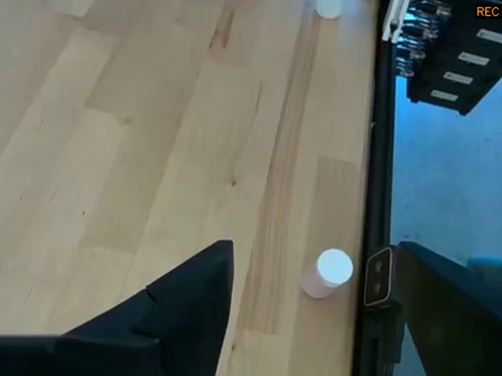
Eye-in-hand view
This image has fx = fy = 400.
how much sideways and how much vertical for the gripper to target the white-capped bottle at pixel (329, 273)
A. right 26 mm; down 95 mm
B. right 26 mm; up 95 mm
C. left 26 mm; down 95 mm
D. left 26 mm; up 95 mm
A
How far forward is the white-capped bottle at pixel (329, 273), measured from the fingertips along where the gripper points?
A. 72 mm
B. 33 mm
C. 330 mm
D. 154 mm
D
